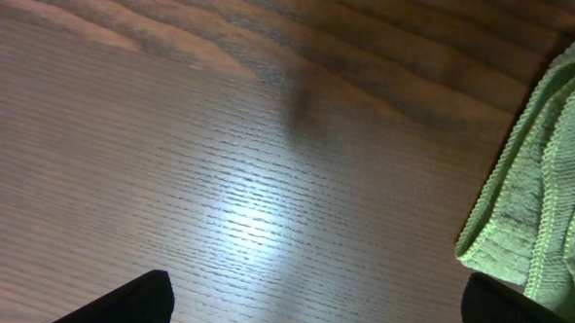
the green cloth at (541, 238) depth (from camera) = 148 millimetres.
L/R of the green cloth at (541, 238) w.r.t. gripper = Right.
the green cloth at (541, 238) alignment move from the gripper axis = Right: 109 millimetres, down: 20 millimetres.
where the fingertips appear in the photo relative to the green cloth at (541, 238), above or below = Below.
